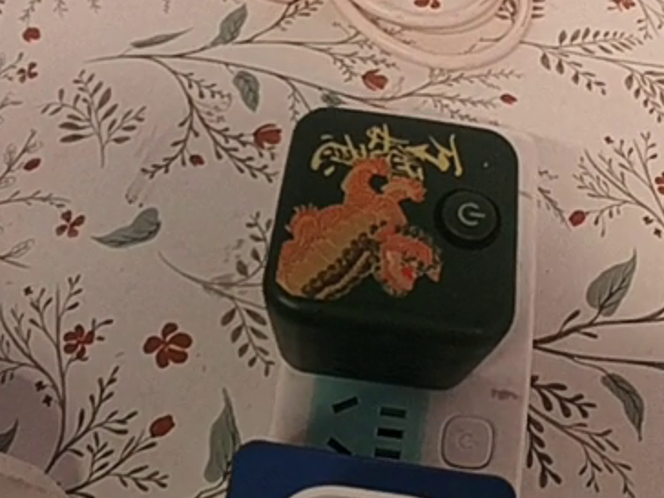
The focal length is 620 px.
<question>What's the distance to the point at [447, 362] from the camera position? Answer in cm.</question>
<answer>About 13.9 centimetres</answer>
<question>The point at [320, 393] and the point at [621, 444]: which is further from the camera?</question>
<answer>The point at [621, 444]</answer>
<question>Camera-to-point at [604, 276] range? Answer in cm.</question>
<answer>About 22.8 centimetres</answer>
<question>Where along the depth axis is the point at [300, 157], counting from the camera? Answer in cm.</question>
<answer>About 14.4 centimetres</answer>
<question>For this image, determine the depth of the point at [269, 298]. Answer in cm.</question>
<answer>About 13.4 centimetres</answer>
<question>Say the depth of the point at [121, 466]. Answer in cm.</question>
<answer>About 20.0 centimetres</answer>
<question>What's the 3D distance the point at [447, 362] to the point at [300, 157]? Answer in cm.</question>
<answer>About 5.8 centimetres</answer>
